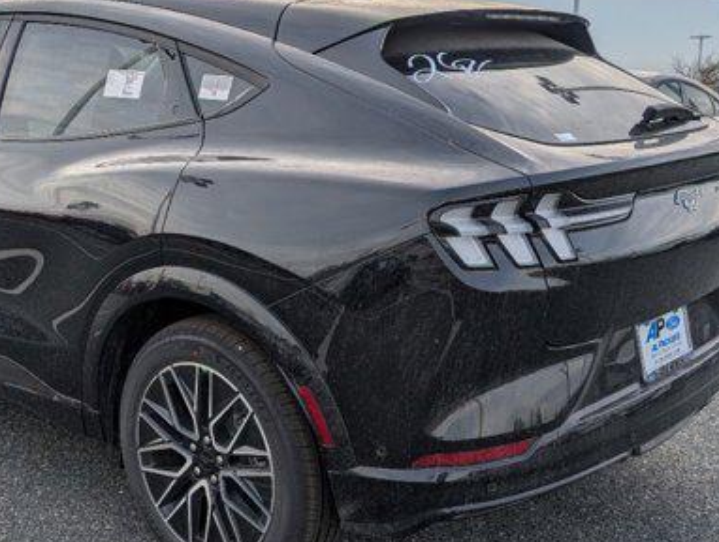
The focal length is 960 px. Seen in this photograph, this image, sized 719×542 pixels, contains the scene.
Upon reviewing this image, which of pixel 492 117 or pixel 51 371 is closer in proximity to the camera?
pixel 492 117

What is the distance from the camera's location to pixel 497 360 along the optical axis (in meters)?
2.17

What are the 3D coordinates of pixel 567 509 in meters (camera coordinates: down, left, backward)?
(0.77, -0.67, -3.14)

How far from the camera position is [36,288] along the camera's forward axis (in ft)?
9.43

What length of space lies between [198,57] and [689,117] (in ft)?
4.99

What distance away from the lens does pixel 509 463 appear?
223 cm

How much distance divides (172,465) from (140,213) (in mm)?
726

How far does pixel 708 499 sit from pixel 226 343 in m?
1.78

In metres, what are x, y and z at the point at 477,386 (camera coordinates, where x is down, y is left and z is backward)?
(0.26, -0.26, -2.17)

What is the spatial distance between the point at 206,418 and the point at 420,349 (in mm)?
702

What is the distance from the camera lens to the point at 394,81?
2.47 m

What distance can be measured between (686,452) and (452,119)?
74.5 inches

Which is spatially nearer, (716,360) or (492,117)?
(492,117)

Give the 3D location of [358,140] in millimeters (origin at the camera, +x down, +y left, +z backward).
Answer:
(-319, 4, -2352)

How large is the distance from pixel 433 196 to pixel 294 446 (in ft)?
2.31

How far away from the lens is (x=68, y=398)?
9.39ft

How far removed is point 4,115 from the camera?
3.10 meters

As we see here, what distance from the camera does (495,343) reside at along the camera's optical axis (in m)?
2.16

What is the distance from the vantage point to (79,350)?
2.78 meters

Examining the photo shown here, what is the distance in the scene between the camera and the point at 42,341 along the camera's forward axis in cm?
289

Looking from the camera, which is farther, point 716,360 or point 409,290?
point 716,360
